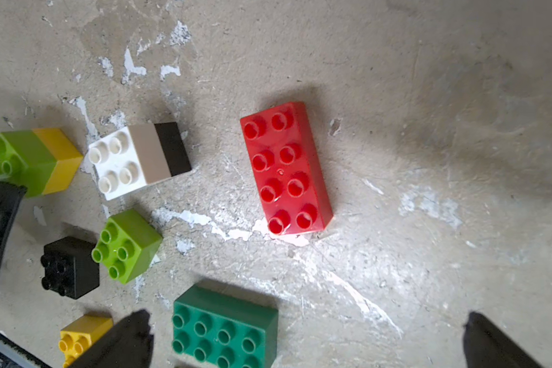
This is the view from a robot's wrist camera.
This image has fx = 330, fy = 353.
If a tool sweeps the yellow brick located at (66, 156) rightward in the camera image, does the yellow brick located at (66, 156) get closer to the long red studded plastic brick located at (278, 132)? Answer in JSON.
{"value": "yes"}

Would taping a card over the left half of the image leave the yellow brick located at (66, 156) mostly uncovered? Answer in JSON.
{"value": "no"}

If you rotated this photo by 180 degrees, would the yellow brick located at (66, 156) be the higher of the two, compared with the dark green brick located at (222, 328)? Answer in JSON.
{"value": "no"}

